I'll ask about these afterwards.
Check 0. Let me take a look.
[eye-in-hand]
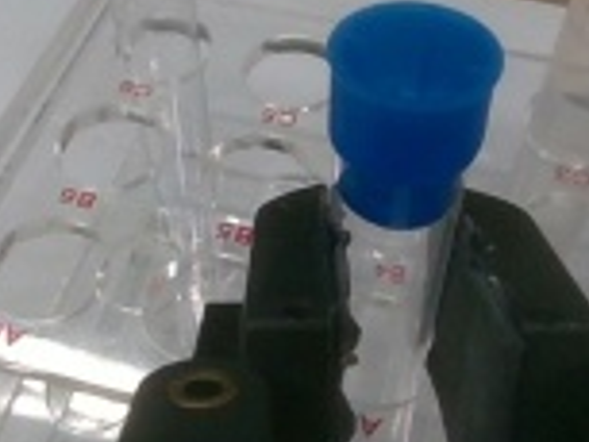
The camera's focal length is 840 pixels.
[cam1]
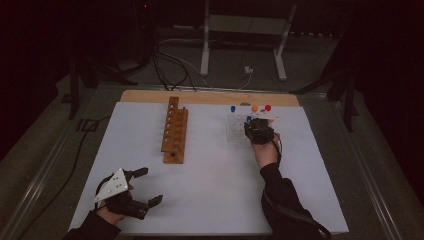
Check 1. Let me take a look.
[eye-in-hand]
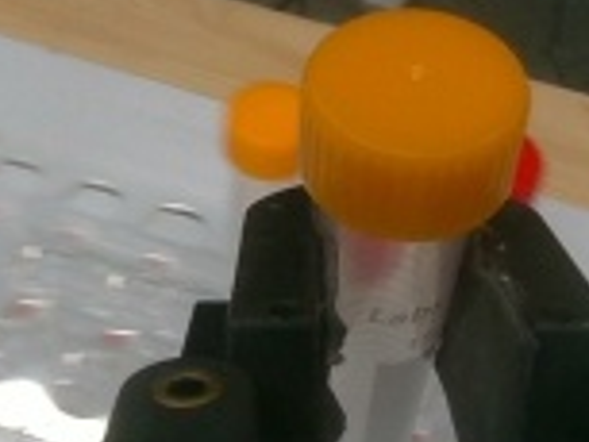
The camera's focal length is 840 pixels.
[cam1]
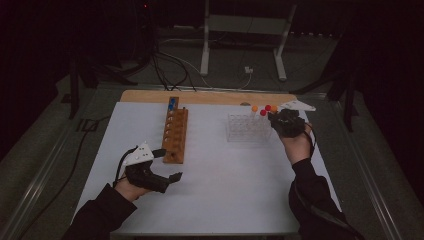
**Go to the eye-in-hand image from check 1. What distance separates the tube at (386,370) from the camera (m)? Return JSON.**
{"estimate_m": 0.09}

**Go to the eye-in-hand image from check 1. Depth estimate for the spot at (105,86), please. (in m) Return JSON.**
{"estimate_m": 0.36}

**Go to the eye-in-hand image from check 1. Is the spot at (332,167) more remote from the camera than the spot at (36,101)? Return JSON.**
{"estimate": false}

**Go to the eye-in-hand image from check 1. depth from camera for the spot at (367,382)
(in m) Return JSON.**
{"estimate_m": 0.09}

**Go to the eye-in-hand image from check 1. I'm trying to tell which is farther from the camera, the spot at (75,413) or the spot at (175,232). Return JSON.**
{"estimate": "spot at (175,232)"}

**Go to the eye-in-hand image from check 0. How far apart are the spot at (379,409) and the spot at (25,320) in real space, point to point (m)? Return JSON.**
{"estimate_m": 0.05}

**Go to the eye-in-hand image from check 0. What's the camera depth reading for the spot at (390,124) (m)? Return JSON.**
{"estimate_m": 0.06}

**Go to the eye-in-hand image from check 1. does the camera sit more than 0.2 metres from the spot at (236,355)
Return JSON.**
{"estimate": false}

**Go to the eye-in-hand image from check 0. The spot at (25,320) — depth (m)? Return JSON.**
{"estimate_m": 0.12}

